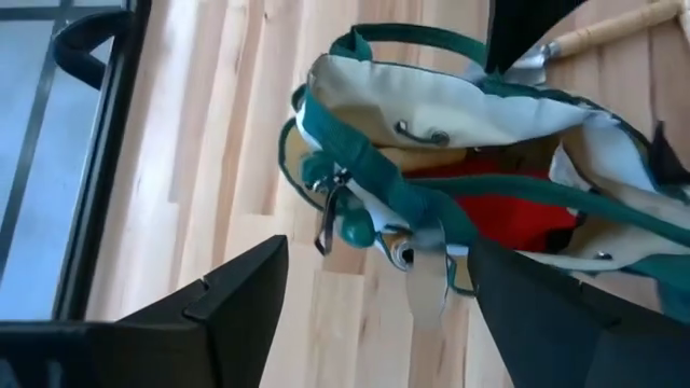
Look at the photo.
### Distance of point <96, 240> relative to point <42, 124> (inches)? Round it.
63 inches

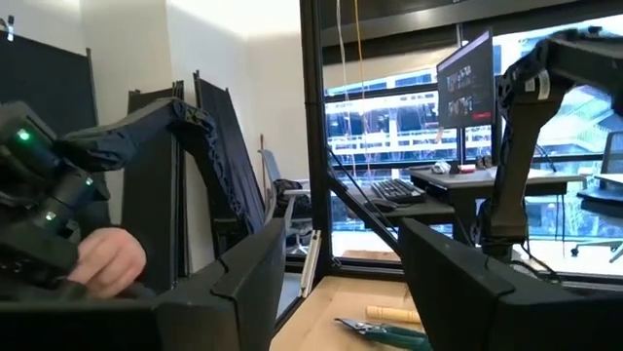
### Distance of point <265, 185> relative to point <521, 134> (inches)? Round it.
131 inches

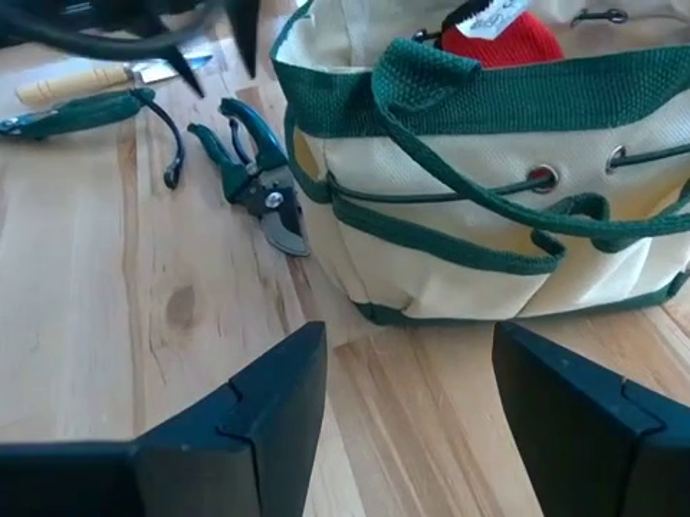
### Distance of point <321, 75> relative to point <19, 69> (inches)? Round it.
20 inches

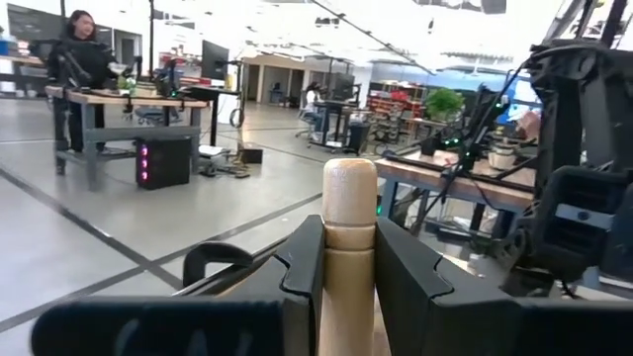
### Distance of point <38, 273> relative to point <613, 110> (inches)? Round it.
92 inches

